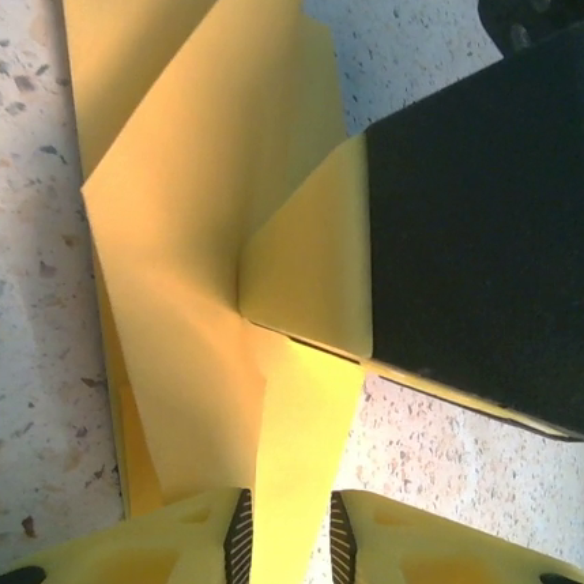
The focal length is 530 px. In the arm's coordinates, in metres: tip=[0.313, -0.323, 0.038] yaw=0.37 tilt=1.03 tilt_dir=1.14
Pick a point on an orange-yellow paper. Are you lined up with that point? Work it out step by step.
Orange-yellow paper: at (240, 407)
Where the gripper would land if it went straight down: (190, 496)
Offset right in the image ≈ 0.010 m
Offset up in the image ≈ 0.018 m
Image right, in the arm's axes = (cos(yaw), sin(yaw)) = (cos(0.37), sin(0.37)) = (0.932, 0.362)
Image up, in the arm's axes = (-sin(yaw), cos(yaw)) = (-0.362, 0.932)
Move = offset right × image right + offset up × image up = 0.010 × (0.932, 0.362) + 0.018 × (-0.362, 0.932) = (0.003, 0.020) m
Target = tip + move = (0.313, -0.323) + (0.003, 0.020) = (0.316, -0.303) m
Length of the move = √(0.003² + 0.020²) = 0.02022 m
Lined up (within 0.02 m)? 0.02022 ≥ 0.02, so no
